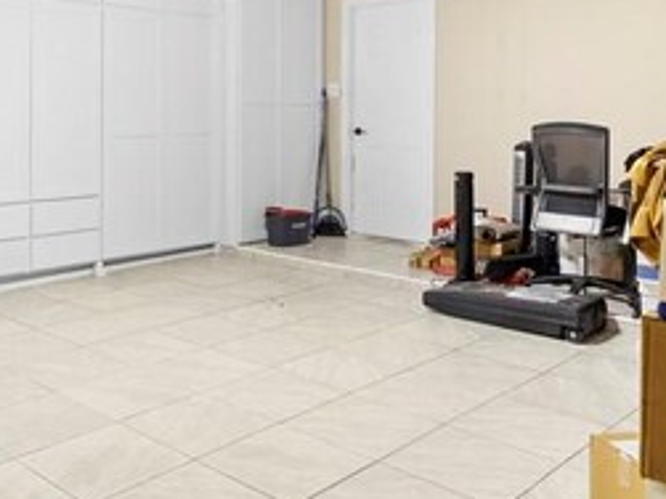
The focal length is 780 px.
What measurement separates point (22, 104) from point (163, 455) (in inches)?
119

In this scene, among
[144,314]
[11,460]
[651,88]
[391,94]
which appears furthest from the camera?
[391,94]

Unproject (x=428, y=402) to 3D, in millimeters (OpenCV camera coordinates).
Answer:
(376, 623, 3596)

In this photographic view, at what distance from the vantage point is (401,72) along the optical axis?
686cm

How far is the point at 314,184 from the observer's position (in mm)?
7436

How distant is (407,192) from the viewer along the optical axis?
276 inches

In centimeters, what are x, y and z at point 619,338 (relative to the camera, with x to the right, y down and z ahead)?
(150, 44, 469)

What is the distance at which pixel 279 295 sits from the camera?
5.26 meters

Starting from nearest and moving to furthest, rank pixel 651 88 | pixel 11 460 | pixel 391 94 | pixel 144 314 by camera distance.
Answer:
1. pixel 11 460
2. pixel 144 314
3. pixel 651 88
4. pixel 391 94

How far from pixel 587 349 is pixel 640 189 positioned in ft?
2.84

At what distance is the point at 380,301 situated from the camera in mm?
5237

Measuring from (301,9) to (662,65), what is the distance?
2975 millimetres

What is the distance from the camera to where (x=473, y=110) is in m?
6.49

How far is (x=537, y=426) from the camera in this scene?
11.2ft

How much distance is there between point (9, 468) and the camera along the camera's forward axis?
9.07 feet

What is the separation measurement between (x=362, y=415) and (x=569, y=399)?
3.10 ft

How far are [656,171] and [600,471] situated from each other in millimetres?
2314

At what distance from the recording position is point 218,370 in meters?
3.85

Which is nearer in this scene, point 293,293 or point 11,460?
point 11,460

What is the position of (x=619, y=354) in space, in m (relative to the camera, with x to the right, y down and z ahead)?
(1.41, 0.49, 4.42)

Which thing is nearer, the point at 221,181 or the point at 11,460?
the point at 11,460

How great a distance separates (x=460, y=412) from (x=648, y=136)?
10.2 ft

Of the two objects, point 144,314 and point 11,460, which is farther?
point 144,314
